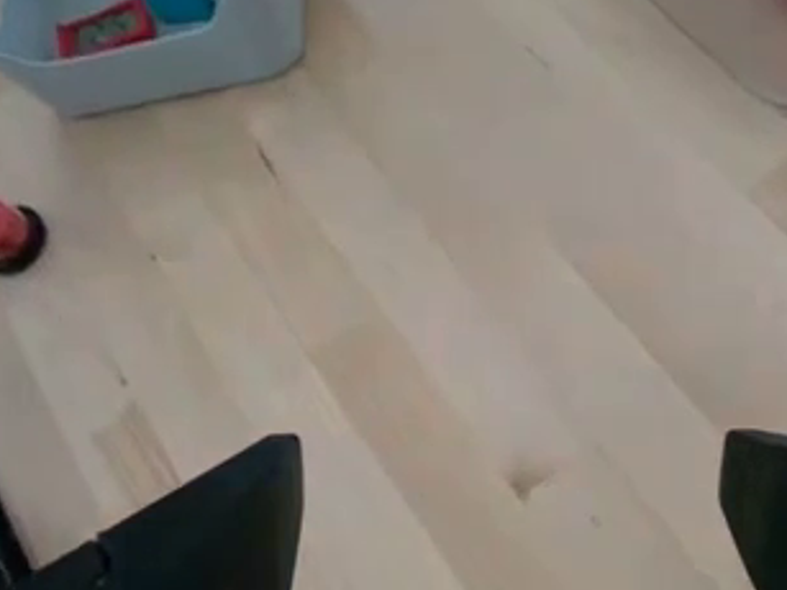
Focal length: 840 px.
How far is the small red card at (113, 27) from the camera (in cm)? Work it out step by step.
Real span ≈ 6.5 cm
Edge pixels: (60, 49), (149, 14)
Span in pixels = √((149 - 60)² + (49 - 14)²) = 96 px
Distance = focal length × real span / span in pixels = 840 × 6.5 / 96 = 56.9 cm
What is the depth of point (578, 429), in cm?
41.2
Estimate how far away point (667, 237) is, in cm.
43.4
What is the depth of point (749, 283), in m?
0.417
